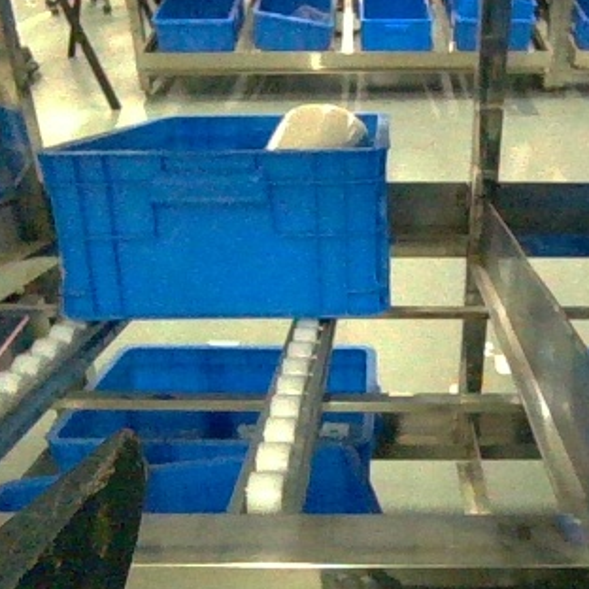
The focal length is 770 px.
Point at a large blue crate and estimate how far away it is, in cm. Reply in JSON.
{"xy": [184, 221], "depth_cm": 69.5}
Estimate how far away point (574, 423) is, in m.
0.565
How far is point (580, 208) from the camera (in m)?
1.097
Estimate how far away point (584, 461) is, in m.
0.533
